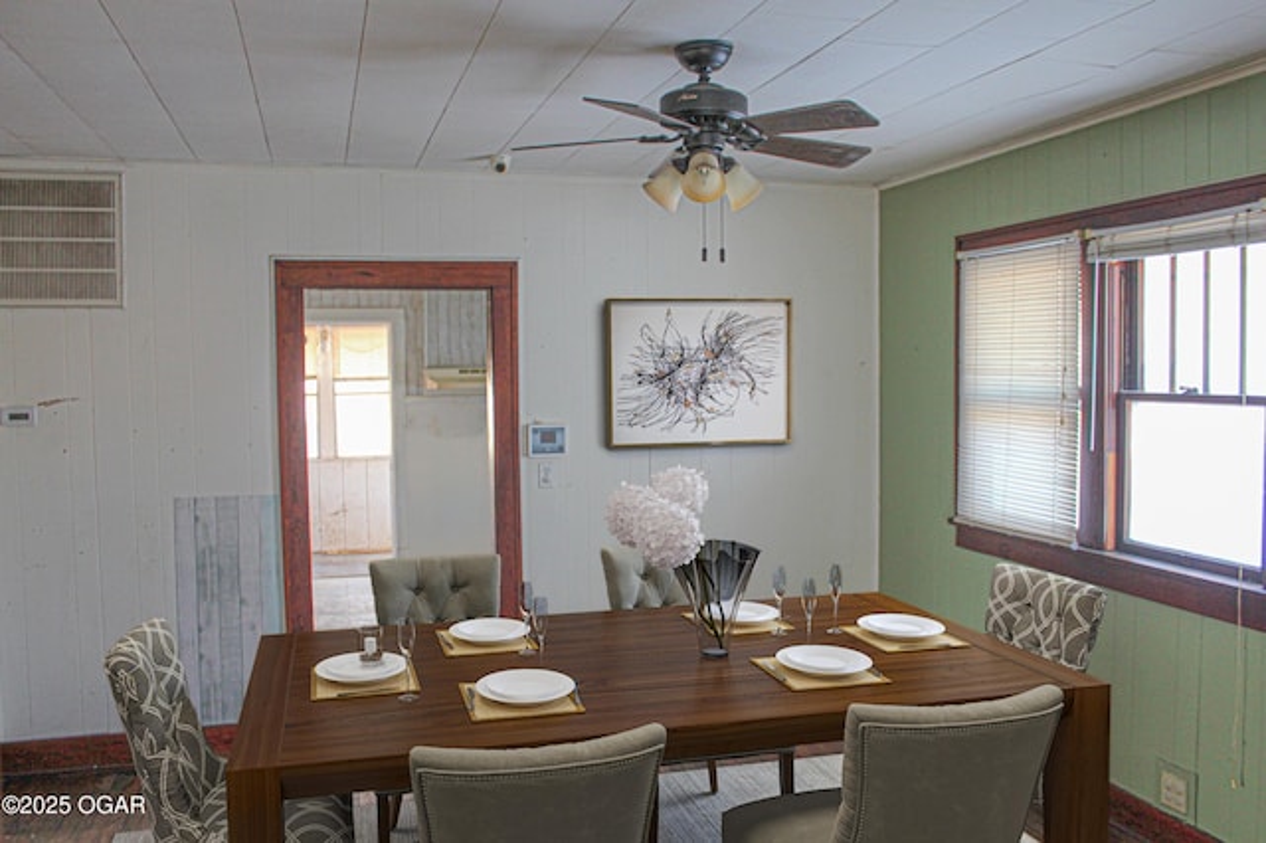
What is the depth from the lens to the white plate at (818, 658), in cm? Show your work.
Edges: (776, 660), (872, 660)
Physical size across the line of sight ≈ 23.8 cm
Size in the image = 872 - 776 = 96 px
Focal length ≈ 1090 px
Distance = focal length × physical size / size in the image = 1090 × 23.8 / 96 = 270.2 cm
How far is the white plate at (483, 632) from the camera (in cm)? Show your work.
Edges: (447, 630), (528, 630)
Physical size across the line of sight ≈ 22.3 cm
Size in the image = 528 - 447 = 81 px
Distance = focal length × physical size / size in the image = 1090 × 22.3 / 81 = 300.1 cm
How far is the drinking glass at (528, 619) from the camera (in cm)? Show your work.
Edges: (524, 580), (532, 651)
Physical size across the line of sight ≈ 18.7 cm
Size in the image = √((532 - 524)² + (651 - 580)²) = 71 px
Distance = focal length × physical size / size in the image = 1090 × 18.7 / 71 = 287.1 cm
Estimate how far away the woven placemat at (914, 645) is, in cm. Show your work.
Edges: (845, 633), (968, 643)
Physical size across the line of sight ≈ 33.4 cm
Size in the image = √((968 - 845)² + (643 - 633)²) = 123 px
Distance = focal length × physical size / size in the image = 1090 × 33.4 / 123 = 296.0 cm
